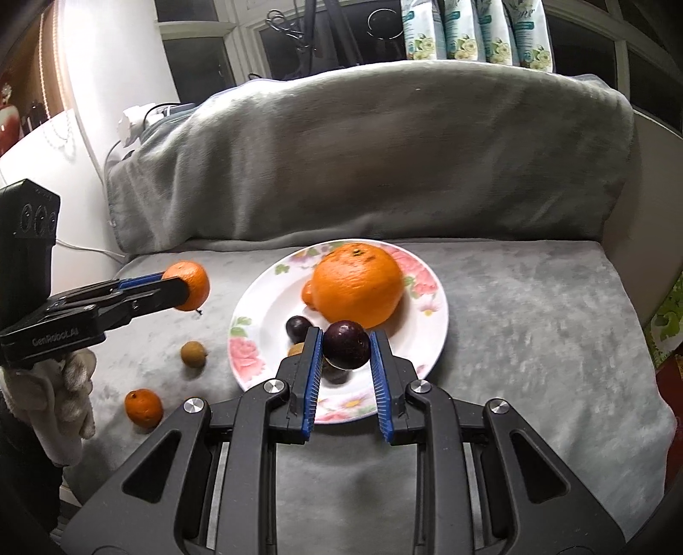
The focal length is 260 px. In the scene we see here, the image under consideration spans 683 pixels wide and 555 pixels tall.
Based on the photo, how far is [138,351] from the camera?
0.805 ft

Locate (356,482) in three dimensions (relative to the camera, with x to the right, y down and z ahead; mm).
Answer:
(9, 134, 125)

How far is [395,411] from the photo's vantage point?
7.1cm

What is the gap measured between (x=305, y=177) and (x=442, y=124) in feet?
0.501

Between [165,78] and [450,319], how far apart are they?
2.725 feet

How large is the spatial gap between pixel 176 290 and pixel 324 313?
0.359ft

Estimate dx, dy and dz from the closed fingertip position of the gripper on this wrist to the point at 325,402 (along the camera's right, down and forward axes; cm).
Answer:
(-1.3, 5.0, 2.6)

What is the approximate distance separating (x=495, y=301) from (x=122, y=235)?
598 mm

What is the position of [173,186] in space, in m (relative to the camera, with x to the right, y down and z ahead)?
(-0.245, -0.120, 0.308)

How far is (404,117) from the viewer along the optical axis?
21.0 cm

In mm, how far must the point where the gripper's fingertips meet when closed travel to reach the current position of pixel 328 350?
14

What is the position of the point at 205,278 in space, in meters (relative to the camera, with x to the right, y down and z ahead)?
(-0.096, 0.006, 0.166)

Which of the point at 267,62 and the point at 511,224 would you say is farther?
the point at 267,62

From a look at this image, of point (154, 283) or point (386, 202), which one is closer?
point (154, 283)

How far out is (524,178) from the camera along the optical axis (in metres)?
0.212

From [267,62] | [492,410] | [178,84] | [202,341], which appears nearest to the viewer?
[492,410]

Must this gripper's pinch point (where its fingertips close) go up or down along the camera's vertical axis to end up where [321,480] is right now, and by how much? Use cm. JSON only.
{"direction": "down", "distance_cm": 10.0}

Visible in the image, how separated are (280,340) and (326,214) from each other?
0.159 metres

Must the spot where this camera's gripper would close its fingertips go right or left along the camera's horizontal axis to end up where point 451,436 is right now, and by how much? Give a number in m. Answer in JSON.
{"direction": "right", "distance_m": 0.028}

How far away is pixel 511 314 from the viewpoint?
191 mm

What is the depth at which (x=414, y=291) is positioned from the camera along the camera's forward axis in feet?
0.701

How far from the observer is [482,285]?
222mm

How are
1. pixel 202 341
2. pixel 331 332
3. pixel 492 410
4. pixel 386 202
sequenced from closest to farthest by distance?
pixel 492 410
pixel 331 332
pixel 202 341
pixel 386 202

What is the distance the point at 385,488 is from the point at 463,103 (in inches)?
12.03

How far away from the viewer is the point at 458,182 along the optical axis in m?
0.241

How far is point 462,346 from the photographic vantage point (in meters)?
0.184

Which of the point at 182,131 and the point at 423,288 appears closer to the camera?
the point at 423,288
